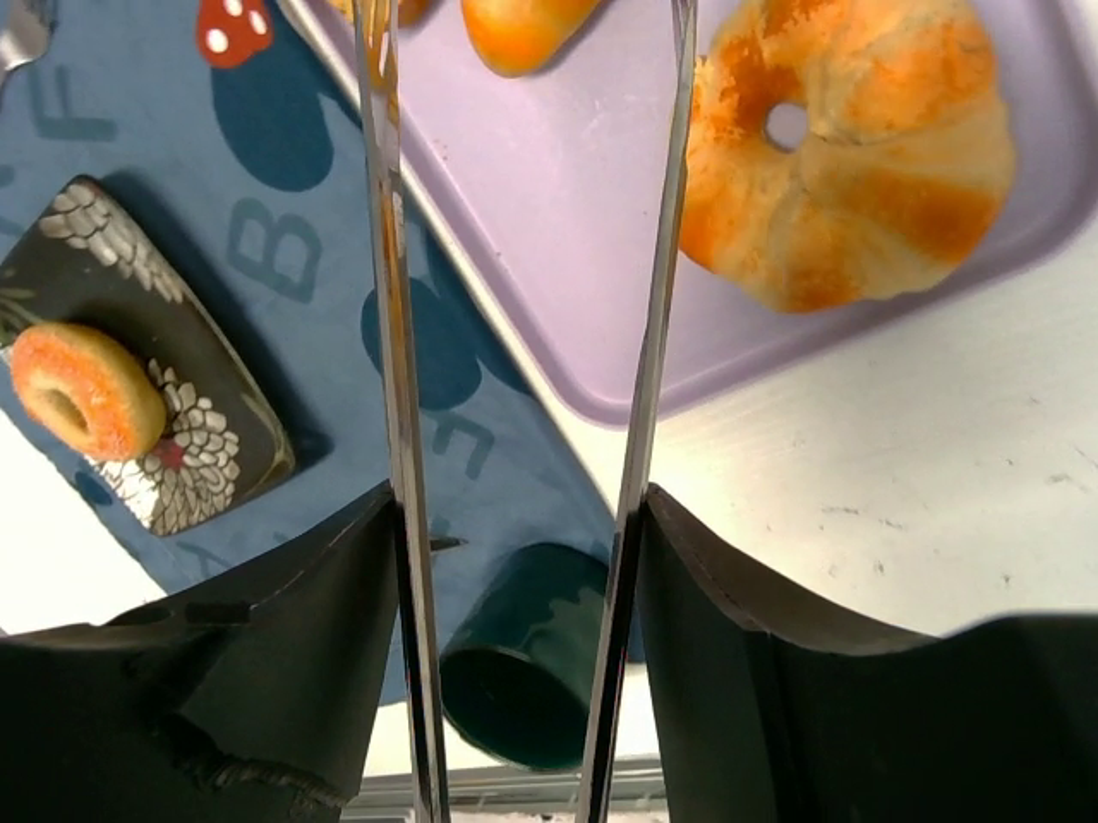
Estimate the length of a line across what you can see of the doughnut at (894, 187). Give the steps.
Actual size ≈ 9.9 cm
Edges: (688, 156), (1014, 156)
Apparent size = 1014 - 688 = 326 px
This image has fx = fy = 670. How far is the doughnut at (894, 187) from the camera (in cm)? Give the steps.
Depth = focal length × actual size / apparent size = 670 × 9.9 / 326 = 20.3 cm
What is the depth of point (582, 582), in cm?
35.7
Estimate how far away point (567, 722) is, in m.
0.360
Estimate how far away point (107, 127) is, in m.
0.346
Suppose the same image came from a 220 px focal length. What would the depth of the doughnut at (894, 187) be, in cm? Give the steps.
Depth = focal length × actual size / apparent size = 220 × 9.9 / 326 = 6.7 cm
